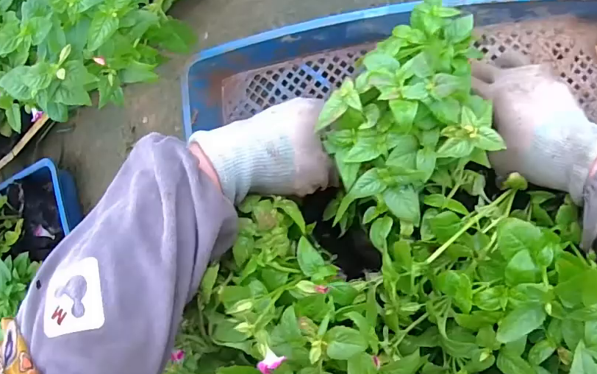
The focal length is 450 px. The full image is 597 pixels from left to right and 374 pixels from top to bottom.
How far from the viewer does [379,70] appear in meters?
0.27

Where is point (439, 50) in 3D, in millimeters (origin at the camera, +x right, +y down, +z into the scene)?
(86, -90, 274)

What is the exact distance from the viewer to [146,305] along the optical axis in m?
0.24

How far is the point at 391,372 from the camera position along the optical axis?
25.1cm

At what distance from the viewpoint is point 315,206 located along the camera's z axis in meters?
0.36

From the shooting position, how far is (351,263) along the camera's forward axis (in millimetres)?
377

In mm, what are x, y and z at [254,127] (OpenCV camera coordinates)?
(-30, -38, 293)

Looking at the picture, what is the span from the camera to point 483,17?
358mm

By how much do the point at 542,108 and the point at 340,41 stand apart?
19.6 centimetres

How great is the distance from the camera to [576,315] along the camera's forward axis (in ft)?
0.66

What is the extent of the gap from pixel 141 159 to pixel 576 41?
0.38 metres

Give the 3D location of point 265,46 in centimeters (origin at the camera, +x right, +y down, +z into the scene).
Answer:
(-3.8, -13.0, 41.4)

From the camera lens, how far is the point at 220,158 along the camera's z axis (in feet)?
0.91

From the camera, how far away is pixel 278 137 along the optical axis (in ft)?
0.97
